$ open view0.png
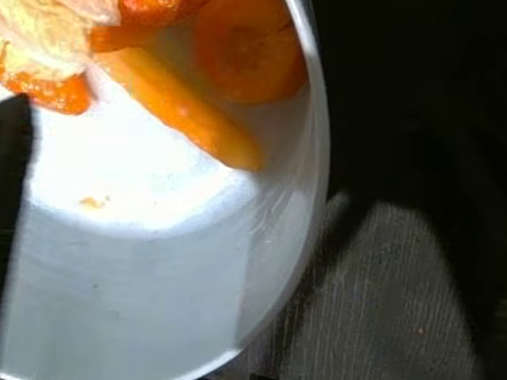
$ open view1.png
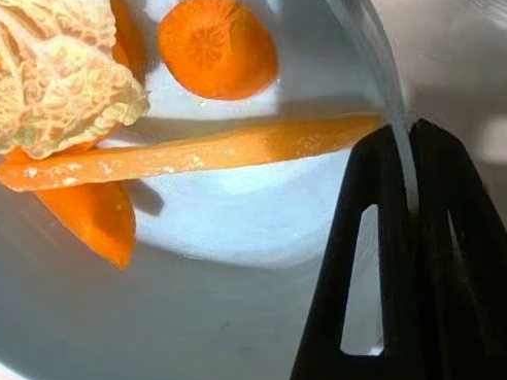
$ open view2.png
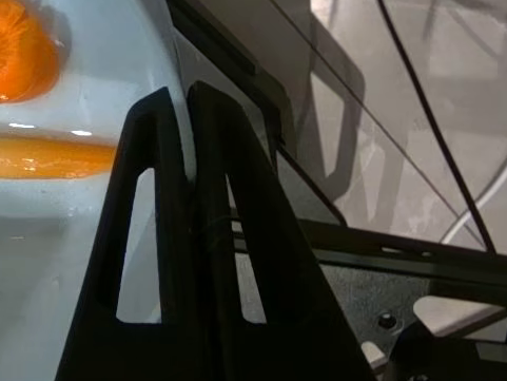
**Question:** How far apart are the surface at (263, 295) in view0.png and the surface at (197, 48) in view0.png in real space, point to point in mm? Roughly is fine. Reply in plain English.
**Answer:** Straight line: 52 mm.

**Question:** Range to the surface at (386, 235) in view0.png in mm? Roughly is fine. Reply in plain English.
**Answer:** Close to 176 mm.

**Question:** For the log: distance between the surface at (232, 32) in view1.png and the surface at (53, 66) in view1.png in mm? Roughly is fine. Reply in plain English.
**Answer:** Just about 37 mm.

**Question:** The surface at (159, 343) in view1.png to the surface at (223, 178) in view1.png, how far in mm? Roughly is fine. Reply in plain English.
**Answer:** They're about 40 mm apart.

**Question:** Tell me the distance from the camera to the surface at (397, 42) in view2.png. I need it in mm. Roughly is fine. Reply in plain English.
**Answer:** 742 mm from the camera.

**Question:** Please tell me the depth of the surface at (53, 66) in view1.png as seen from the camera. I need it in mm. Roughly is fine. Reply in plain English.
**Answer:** It's about 142 mm away.

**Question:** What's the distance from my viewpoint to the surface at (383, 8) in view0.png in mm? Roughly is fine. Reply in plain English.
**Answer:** It's about 149 mm away.

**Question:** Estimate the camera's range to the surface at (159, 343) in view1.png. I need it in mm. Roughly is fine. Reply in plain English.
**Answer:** Around 156 mm.

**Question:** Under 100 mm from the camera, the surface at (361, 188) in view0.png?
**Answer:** No

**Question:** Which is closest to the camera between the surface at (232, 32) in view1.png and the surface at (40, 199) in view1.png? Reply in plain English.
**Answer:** The closer one is the surface at (232, 32) in view1.png.

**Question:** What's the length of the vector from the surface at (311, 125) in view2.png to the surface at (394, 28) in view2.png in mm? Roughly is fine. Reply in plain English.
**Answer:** 140 mm

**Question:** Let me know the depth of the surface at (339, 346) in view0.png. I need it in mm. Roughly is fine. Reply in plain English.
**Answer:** Maybe 193 mm.

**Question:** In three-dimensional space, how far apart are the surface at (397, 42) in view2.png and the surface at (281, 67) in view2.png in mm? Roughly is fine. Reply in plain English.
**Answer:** I get 123 mm.

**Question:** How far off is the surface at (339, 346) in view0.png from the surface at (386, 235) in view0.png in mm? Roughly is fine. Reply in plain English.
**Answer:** It's about 35 mm.

